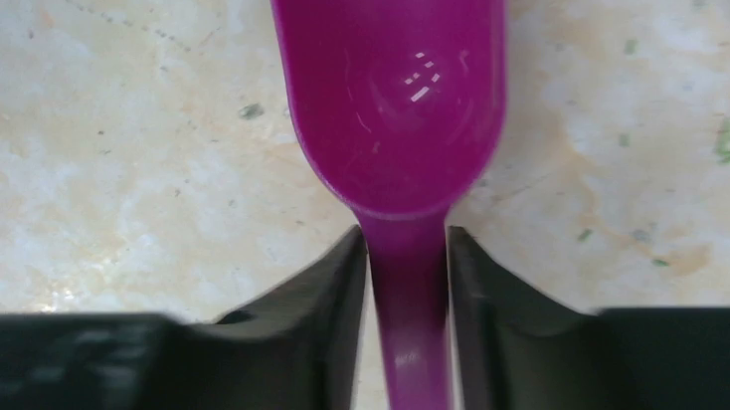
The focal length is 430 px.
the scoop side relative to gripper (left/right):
left
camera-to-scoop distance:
4.0 inches
